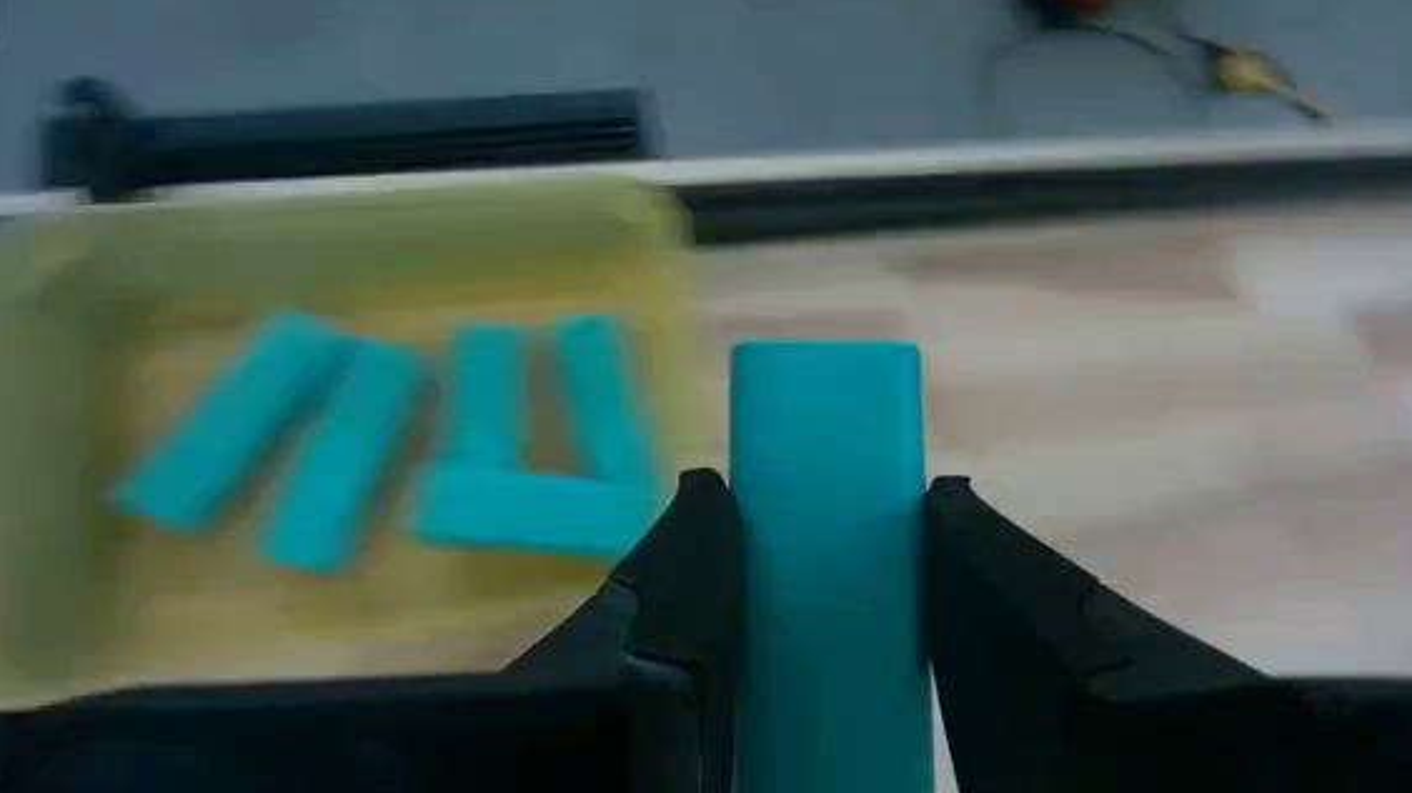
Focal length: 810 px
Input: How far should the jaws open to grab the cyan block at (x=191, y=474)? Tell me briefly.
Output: 2.6 cm wide.
